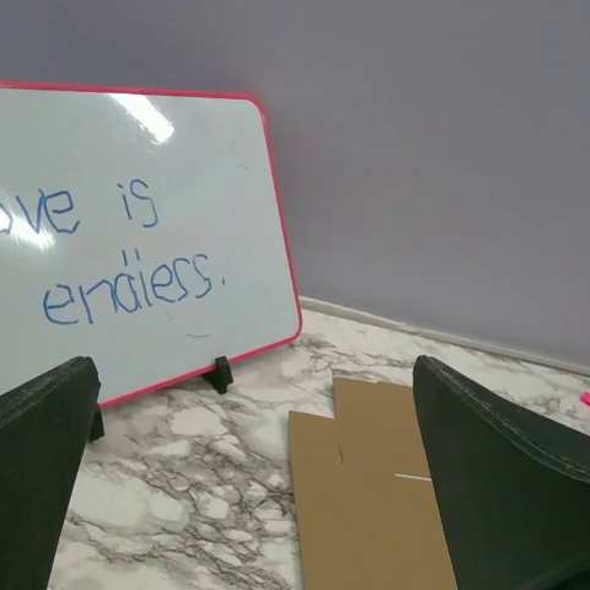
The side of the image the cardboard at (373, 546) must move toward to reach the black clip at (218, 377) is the left.
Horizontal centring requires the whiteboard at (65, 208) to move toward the right.
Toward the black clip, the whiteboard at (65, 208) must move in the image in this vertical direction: down.
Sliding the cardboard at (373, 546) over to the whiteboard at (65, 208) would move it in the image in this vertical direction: up.
